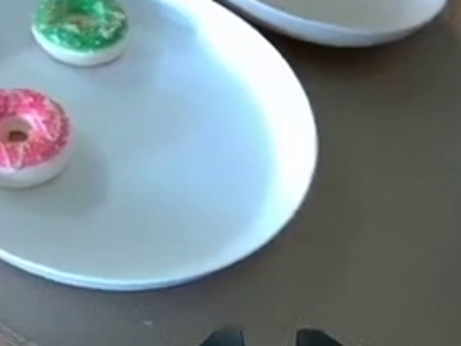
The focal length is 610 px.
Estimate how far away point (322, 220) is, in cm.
32.0
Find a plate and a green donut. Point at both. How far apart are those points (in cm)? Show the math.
Plate: pixel (180, 188), depth ≈ 30.4 cm
Green donut: pixel (80, 21), depth ≈ 32.2 cm
Gap in the image plane ≈ 10.5 cm
Depth gap = 32.2 - 30.4 = 1.8 cm
Distance = √(gap in the image plane² + depth gap²) = √(10.5² + 1.8²) = 10.7 cm
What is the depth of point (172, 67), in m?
0.345
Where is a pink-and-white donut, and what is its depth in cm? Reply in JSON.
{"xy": [17, 123], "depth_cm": 28.3}
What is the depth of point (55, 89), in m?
0.317
